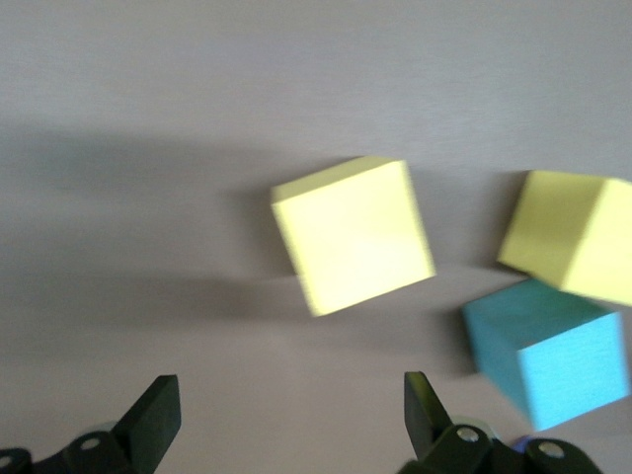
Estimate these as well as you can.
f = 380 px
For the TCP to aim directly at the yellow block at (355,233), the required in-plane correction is 28 millimetres to the right and 60 millimetres up.
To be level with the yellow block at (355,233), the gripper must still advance 22 millimetres.
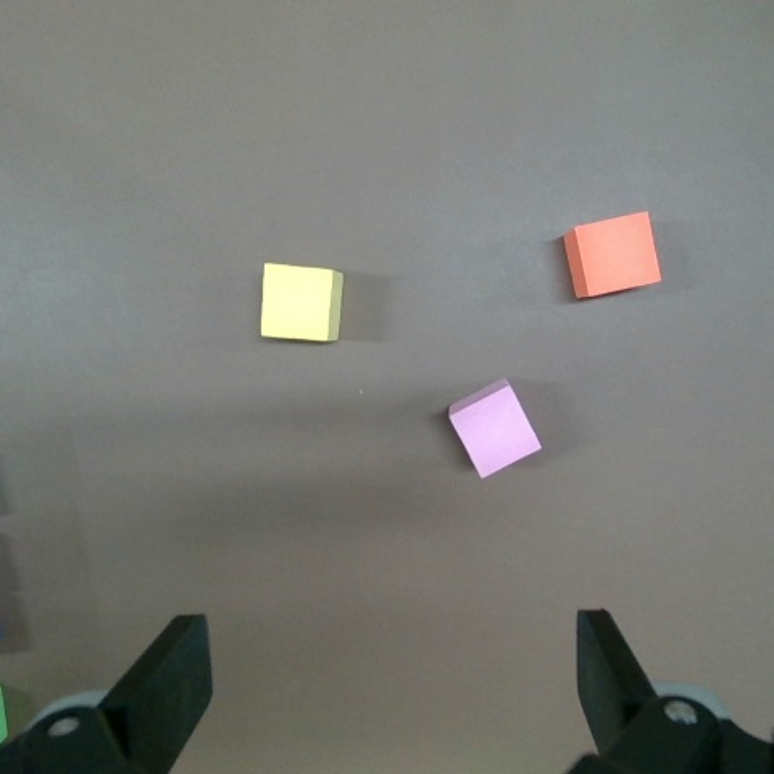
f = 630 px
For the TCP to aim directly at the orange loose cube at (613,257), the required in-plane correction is 161 millimetres to the right and 127 millimetres up.
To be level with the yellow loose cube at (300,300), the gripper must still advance 381 millimetres.
